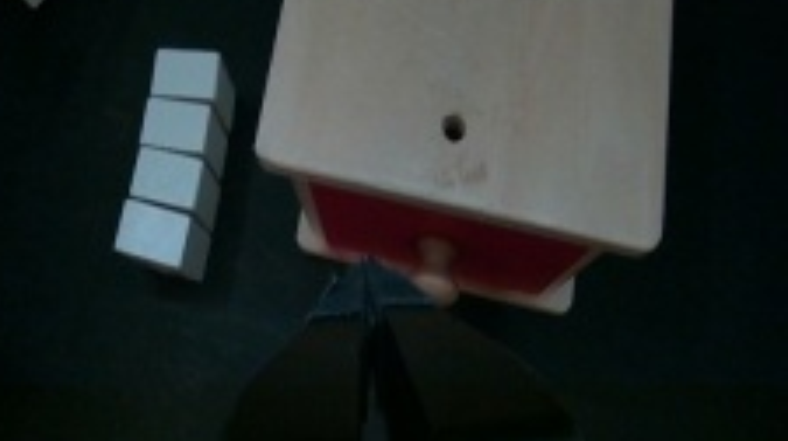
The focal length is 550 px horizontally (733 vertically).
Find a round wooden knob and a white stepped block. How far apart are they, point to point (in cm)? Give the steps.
Round wooden knob: pixel (436, 274), depth ≈ 24.2 cm
White stepped block: pixel (159, 176), depth ≈ 29.6 cm
Offset across the image ≈ 14.4 cm
Depth offset = 29.6 − 24.2 = 5.4 cm
Straight-line distance = √(offset across the image² + depth offset²) = √(14.4² + 5.4²) = 15.4 cm
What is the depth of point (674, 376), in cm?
28.4
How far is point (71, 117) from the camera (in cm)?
34.5
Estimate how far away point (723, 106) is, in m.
0.312
